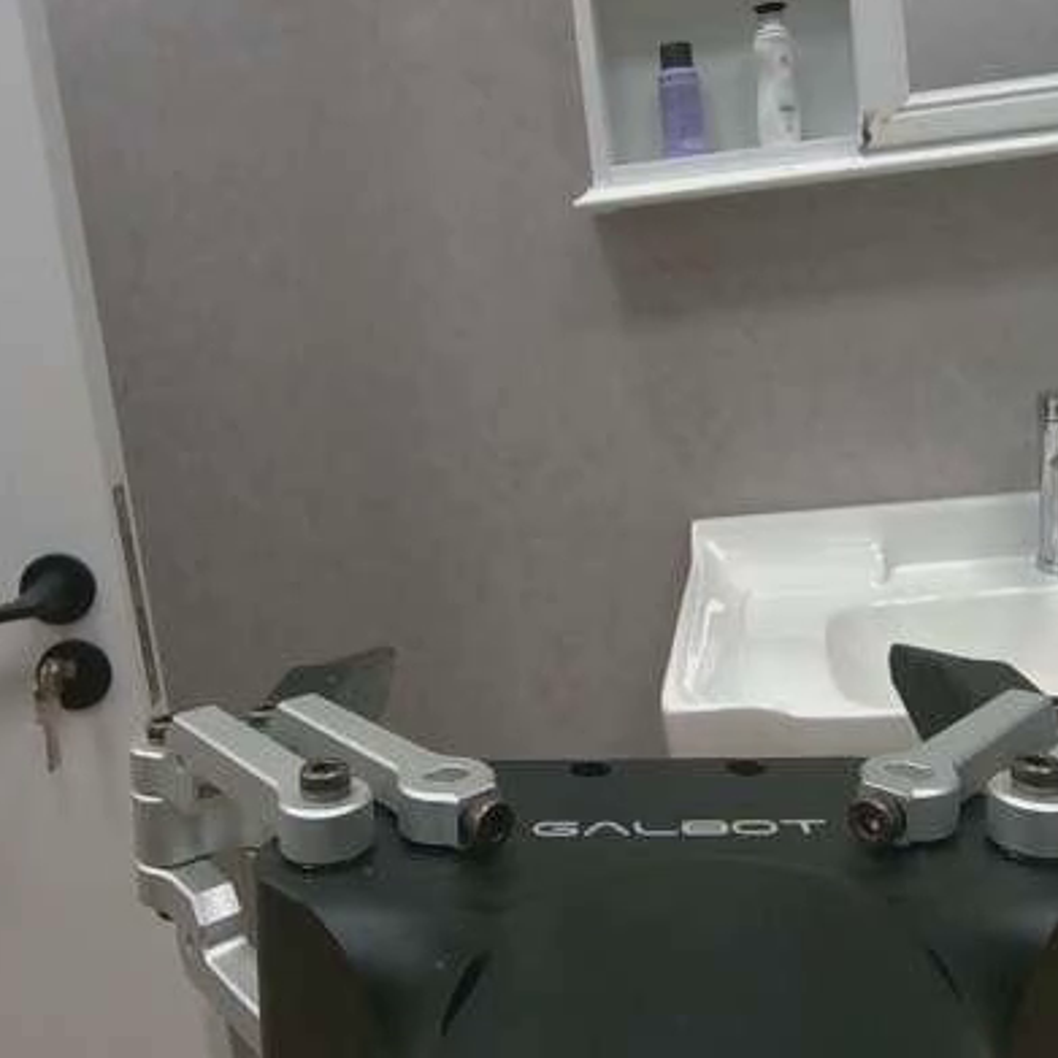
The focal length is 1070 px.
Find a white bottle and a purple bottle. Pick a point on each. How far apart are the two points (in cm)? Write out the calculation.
White bottle: pixel (775, 50), depth ≈ 78.2 cm
Purple bottle: pixel (677, 82), depth ≈ 79.4 cm
Difference across the image ≈ 7.4 cm
Depth difference = 79.4 - 78.2 = 1.2 cm
Distance = √(difference across the image² + depth difference²) = √(7.4² + 1.2²) = 7.5 cm
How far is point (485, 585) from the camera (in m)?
0.95
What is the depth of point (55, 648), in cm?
54.2
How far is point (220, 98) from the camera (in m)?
0.91
